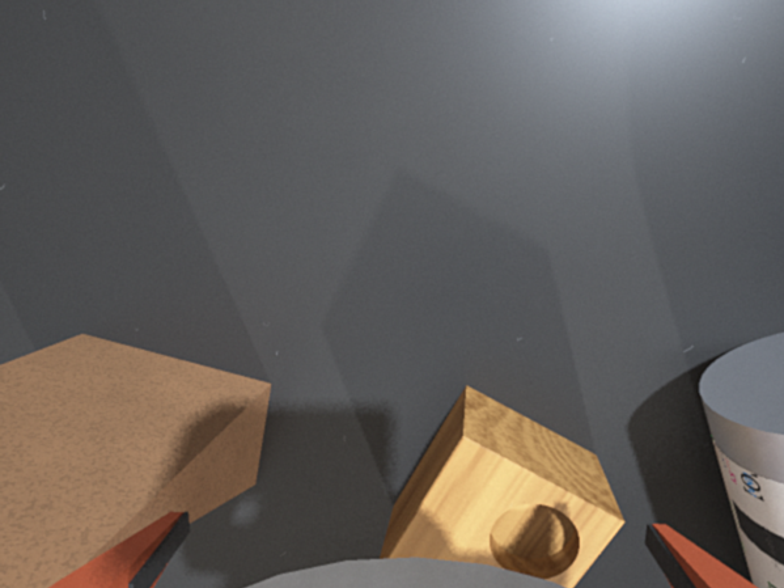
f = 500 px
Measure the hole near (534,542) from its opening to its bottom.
Approx. 0.9 cm.
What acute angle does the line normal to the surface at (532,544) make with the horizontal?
Approx. 90 deg.
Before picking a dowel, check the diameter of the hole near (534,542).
Approx. 2.8 cm.
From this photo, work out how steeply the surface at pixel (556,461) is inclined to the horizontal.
Approx. 90 deg.
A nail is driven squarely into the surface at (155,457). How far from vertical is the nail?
Approx. 90 deg.
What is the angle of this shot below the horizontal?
Approx. 74 deg.
